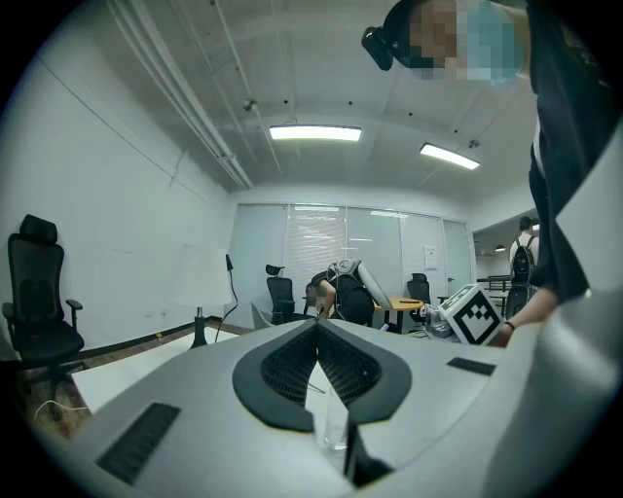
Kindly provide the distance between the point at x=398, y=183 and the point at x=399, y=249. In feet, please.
It comes to 4.9 feet.
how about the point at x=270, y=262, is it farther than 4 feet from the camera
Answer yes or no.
yes
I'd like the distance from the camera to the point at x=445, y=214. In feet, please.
8.6 feet, roughly.
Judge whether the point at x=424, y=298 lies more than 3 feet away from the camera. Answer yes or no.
yes
